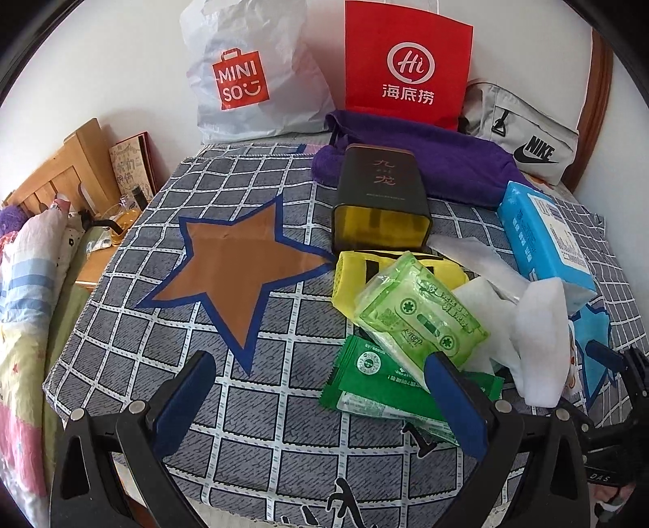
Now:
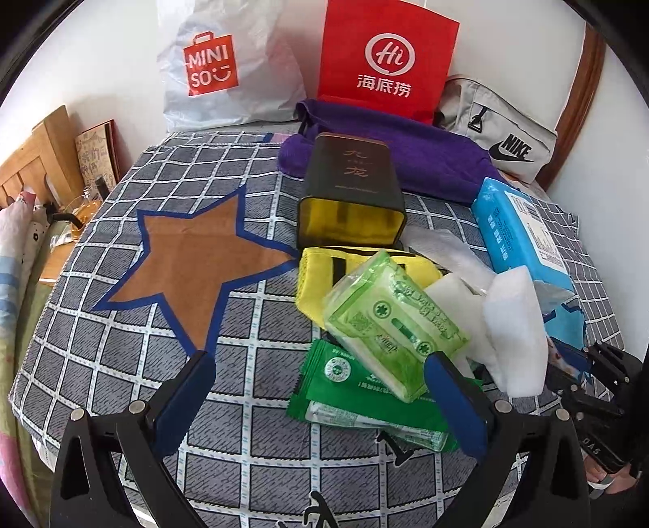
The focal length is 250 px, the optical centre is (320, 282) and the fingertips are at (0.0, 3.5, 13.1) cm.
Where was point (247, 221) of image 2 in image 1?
[285, 228]
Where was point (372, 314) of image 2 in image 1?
[399, 310]
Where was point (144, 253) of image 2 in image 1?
[187, 256]
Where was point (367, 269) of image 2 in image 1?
[395, 269]
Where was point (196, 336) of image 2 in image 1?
[237, 332]
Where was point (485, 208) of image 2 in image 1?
[510, 211]
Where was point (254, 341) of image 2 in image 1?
[292, 336]
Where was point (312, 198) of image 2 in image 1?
[345, 205]
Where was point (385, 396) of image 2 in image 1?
[413, 389]
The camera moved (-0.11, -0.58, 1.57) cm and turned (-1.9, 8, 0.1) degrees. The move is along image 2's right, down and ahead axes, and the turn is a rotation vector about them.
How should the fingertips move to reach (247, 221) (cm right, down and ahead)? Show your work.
Match in image 1: (285, 228)
Lens distortion: small
With the camera's turn undone = (285, 228) rotated by (1.9, -8, -0.1) degrees = (248, 218)
Shift in y = 218 − 221 = -3 px, too small to triangulate
Depth ≈ 22.3 cm
Right of the camera ≈ -6.9 cm
Down from the camera ≈ -5.7 cm
Offset = (right, down, depth) − fingertips = (-6.9, -5.7, 22.3) − (0.0, 3.5, 13.1) = (-6.9, -9.2, 9.2) cm
Between the fingers? no
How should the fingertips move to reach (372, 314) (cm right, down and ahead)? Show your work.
Match in image 1: (399, 310)
Lens distortion: small
With the camera's turn undone = (399, 310) rotated by (1.9, -8, -0.1) degrees = (362, 301)
Shift in y = 301 − 314 = -13 px
Pixels from centre = 301 − 282 = 19 px
Depth = (focal length × move down − pixels from centre × move ahead) ÷ shift = (250 × (-0.58) − 19 × 1.57) ÷ (-13) = (-145 − 29.83) ÷ (-13) = -174.83 ÷ (-13) = 13.4 cm
Right of the camera = (x − centre x) × depth ÷ focal length = (372 − 320) × 13.4 ÷ 250 = 2.8 cm
Down from the camera = (y − centre y) × depth ÷ focal length = (314 − 282) × 13.4 ÷ 250 = 1.7 cm
Offset = (right, down, depth) − fingertips = (2.8, 1.7, 13.4) − (0.0, 3.5, 13.1) = (2.8, -1.8, 0.3) cm
Between the fingers? maybe
